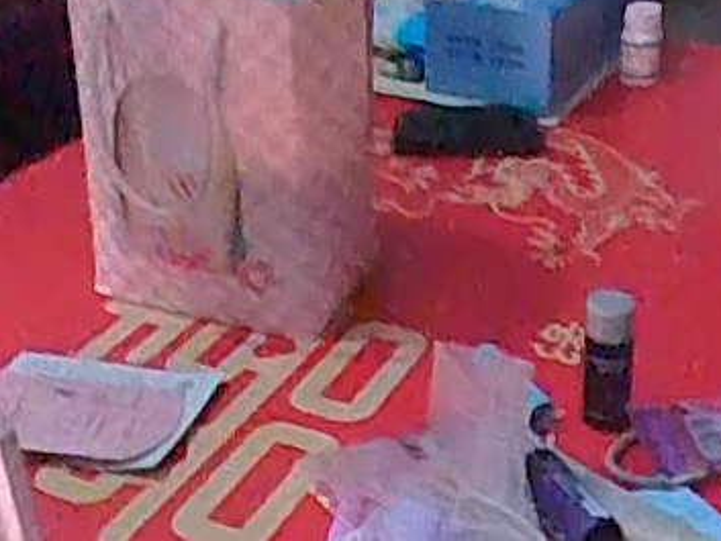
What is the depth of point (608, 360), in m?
0.554
